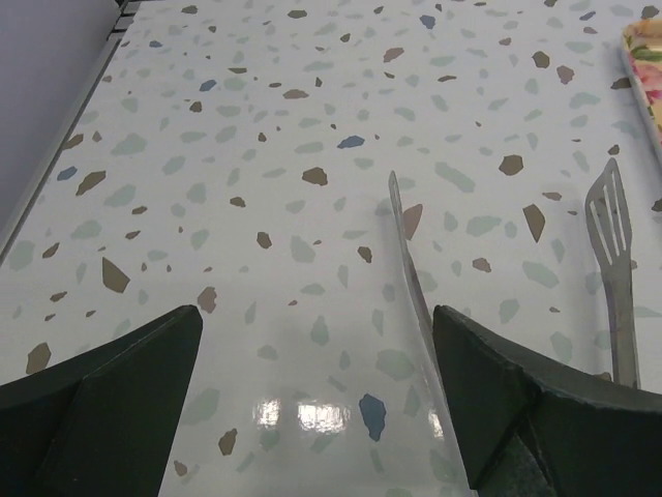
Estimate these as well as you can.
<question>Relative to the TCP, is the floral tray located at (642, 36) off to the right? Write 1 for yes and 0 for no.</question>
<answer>1</answer>
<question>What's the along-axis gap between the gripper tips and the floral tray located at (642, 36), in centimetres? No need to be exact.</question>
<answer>24 cm</answer>
